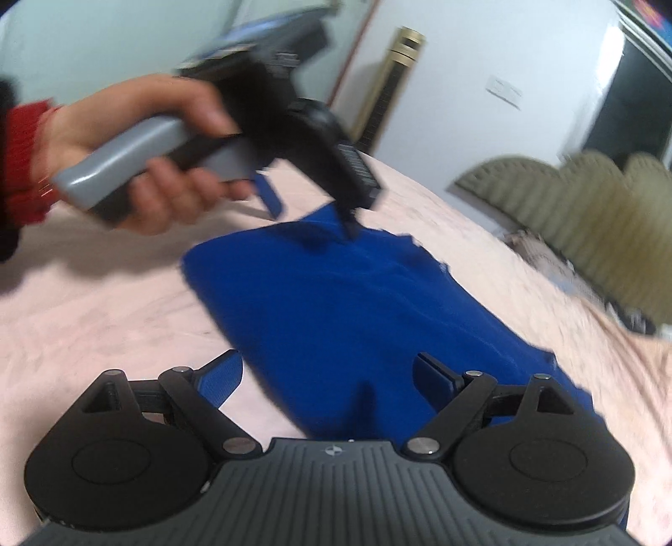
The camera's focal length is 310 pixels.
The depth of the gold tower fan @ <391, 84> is 108 cm.
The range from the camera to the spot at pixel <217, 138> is 17 cm.
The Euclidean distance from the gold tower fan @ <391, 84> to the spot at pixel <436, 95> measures 30 cm.
